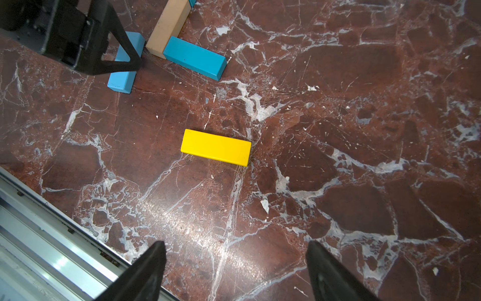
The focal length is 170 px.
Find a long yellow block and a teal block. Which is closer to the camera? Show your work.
Long yellow block: at (228, 149), depth ≈ 21.9 cm
Teal block: at (198, 59), depth ≈ 24.1 cm
Compare the depths: 21.9 < 24.1
Closer to the camera: long yellow block
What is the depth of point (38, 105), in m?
0.277
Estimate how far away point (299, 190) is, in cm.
21.8
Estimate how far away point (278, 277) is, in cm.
20.7
